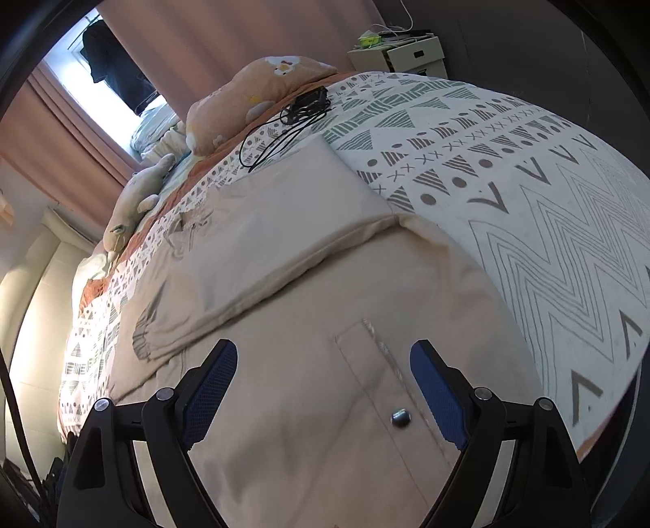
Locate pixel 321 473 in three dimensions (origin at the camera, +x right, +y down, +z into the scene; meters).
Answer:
(-0.002, 0.172, 0.174)

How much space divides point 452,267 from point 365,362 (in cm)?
11.3

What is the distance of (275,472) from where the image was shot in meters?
0.187

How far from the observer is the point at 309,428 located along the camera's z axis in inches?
7.82

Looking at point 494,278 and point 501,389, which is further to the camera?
point 494,278

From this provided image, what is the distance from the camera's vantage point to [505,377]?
14.1 centimetres

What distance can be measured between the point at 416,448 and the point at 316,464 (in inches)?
3.49

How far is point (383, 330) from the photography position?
0.217 meters

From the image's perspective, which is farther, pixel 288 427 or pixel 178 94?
pixel 178 94

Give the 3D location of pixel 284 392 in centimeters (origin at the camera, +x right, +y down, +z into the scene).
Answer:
(-3.8, 11.3, 22.6)

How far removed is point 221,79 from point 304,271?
1249 mm

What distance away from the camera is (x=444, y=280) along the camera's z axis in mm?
211

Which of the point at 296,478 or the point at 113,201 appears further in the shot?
the point at 113,201

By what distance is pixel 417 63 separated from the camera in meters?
0.842

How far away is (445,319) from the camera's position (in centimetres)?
19.5

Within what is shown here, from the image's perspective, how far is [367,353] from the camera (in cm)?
21.2

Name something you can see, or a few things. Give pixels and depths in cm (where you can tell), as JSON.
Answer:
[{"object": "white box", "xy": [410, 53]}, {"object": "snap", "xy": [400, 418], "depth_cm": 16.9}]

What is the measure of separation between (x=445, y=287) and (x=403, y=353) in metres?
0.068
